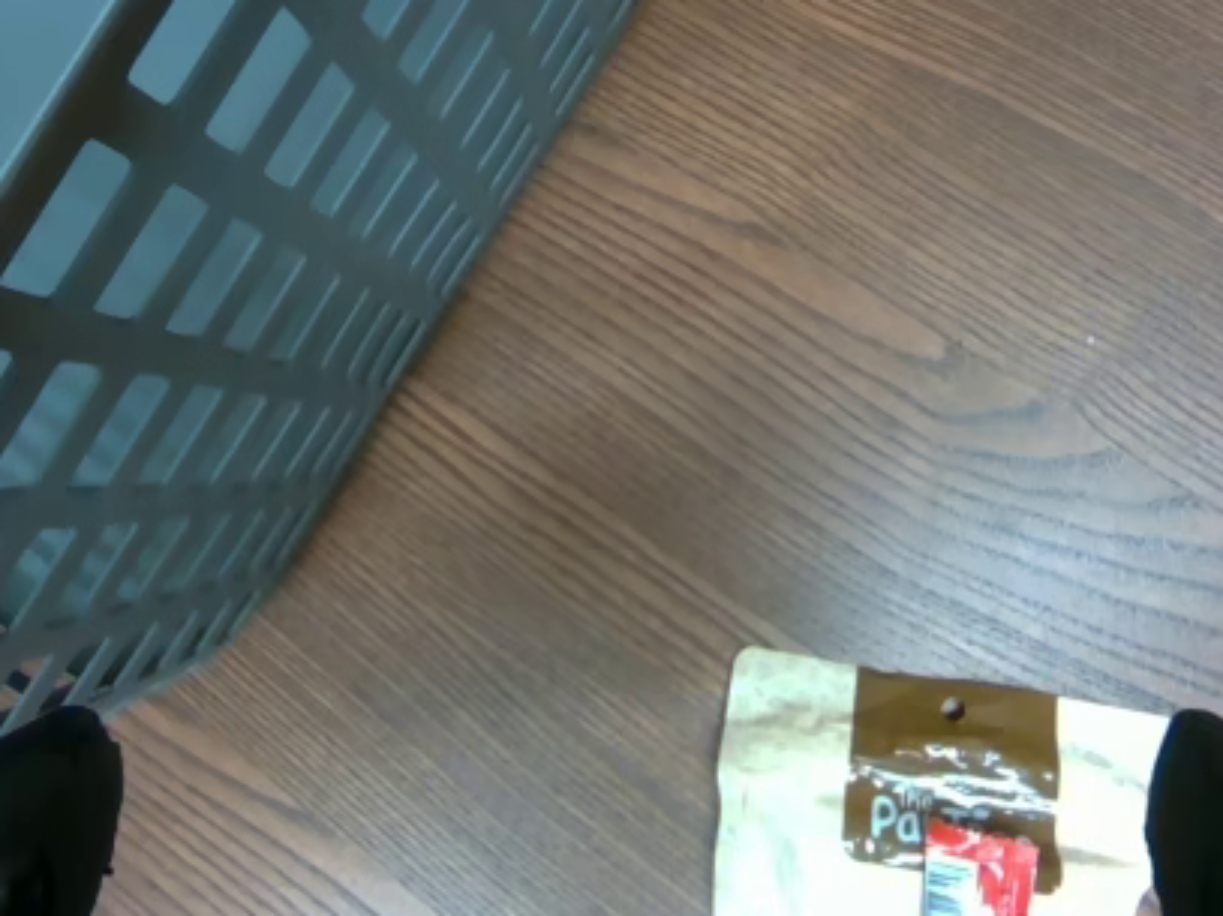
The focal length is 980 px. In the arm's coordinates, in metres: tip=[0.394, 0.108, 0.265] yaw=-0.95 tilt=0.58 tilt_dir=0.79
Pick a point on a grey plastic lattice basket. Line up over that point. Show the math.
Grey plastic lattice basket: at (160, 106)
Spot straight below the gripper: (701, 590)
Error right in the picture: about -0.077 m
Error up in the picture: about 0.088 m
Picture right, in the arm's axes = (cos(yaw), sin(yaw)) = (cos(-0.95), sin(-0.95)) = (0.582, -0.813)
Picture up, in the arm's axes = (-sin(yaw), cos(yaw)) = (0.813, 0.582)
Move = error right * picture right + error up * picture up = -0.077 * (0.582, -0.813) + 0.088 * (0.813, 0.582) = (0.027, 0.114) m
Target = tip + move = (0.394, 0.108) + (0.027, 0.114) = (0.421, 0.222) m
Distance to move = sqrt(0.027^2 + 0.114^2) = 0.117 m
Lined up before the move (within 0.02 m)? 0.117 >= 0.02, so no
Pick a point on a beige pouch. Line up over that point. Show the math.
Beige pouch: at (863, 749)
Spot straight below the gripper: (701, 590)
Error right in the picture: about 0.057 m
Error up in the picture: about -0.053 m
Picture right, in the arm's axes = (cos(yaw), sin(yaw)) = (cos(-0.95), sin(-0.95)) = (0.582, -0.813)
Picture up, in the arm's axes = (-sin(yaw), cos(yaw)) = (0.813, 0.582)
Move = error right * picture right + error up * picture up = 0.057 * (0.582, -0.813) + (-0.053) * (0.813, 0.582) = (-0.010, -0.077) m
Target = tip + move = (0.394, 0.108) + (-0.010, -0.077) = (0.384, 0.031) m
Distance to move = sqrt((-0.010)^2 + (-0.077)^2) = 0.078 m
Lined up before the move (within 0.02 m)? 0.078 >= 0.02, so no
